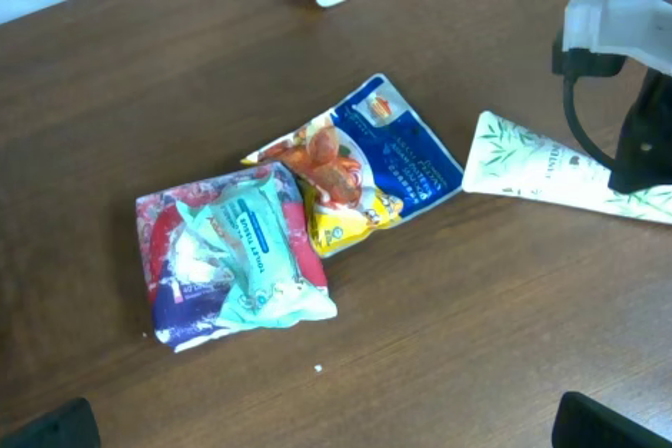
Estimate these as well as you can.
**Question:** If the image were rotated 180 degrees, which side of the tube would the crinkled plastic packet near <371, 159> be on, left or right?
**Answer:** Right

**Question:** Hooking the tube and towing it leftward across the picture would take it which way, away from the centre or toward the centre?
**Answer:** Toward the centre

